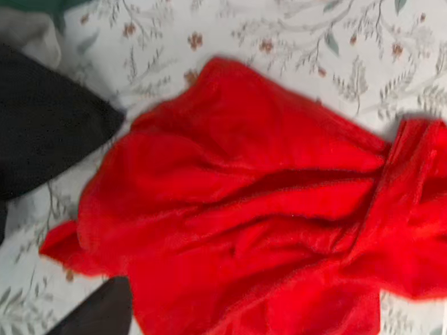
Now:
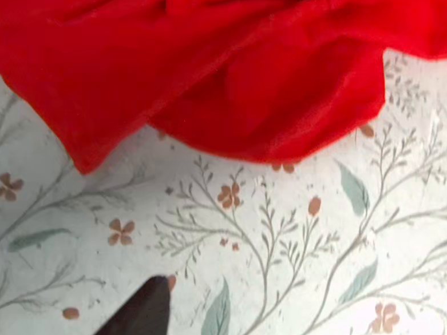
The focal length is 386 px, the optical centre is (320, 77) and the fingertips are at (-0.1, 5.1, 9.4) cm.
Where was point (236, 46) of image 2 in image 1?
[277, 287]
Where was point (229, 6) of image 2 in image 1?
[274, 253]
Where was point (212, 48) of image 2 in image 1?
[262, 287]
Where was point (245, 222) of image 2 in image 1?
out of view
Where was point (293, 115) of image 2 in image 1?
out of view
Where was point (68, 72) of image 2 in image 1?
[162, 291]
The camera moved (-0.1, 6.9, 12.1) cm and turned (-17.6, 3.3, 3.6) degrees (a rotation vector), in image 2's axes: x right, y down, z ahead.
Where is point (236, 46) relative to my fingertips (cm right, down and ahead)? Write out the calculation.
In image 1: (277, 287)
Lens distortion: small, but non-square pixels can throw off triangulation
Depth ~ 19.1 cm
Right of the camera = (x - centre x) * depth / focal length = (236 - 320) * 19.1 / 386 = -4.2 cm
Down from the camera = (y - centre y) * depth / focal length = (46 - 77) * 19.1 / 386 = -1.5 cm
Offset = (right, down, depth) - fingertips = (-4.2, -1.5, 19.1) - (-0.1, 5.1, 9.4) = (-4.1, -6.6, 9.7) cm
Between the fingers? no
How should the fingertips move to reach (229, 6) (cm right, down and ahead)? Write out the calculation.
In image 1: (274, 253)
Lens distortion: small, but non-square pixels can throw off triangulation
Depth ~ 19.7 cm
Right of the camera ~ -4.7 cm
Down from the camera ~ -3.4 cm
Offset = (right, down, depth) - fingertips = (-4.7, -3.4, 19.7) - (-0.1, 5.1, 9.4) = (-4.6, -8.5, 10.3) cm
Between the fingers? no
